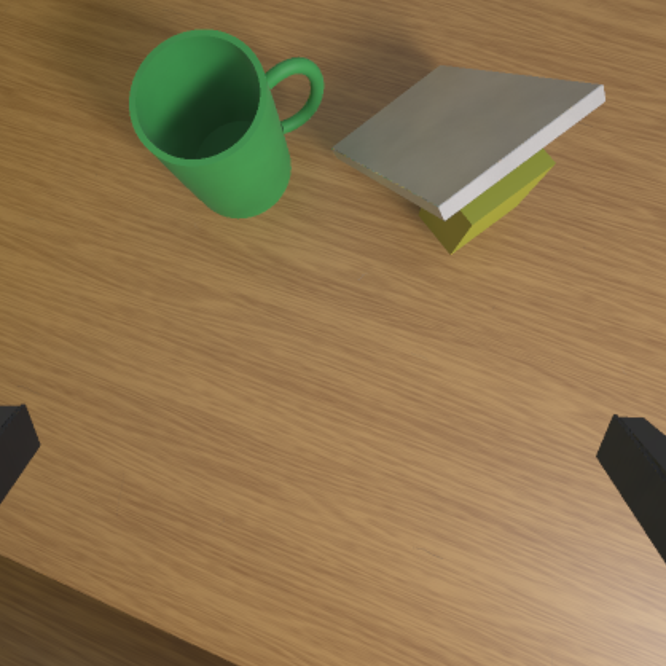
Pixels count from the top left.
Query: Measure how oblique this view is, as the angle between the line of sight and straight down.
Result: 6 deg.
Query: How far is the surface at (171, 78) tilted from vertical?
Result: 0 deg.
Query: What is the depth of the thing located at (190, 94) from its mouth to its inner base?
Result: 0.104 m.
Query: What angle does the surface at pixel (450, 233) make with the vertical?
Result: 0 deg.
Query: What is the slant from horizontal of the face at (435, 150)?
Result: 46 deg.
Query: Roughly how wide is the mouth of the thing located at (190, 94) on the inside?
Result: 0.080 m.
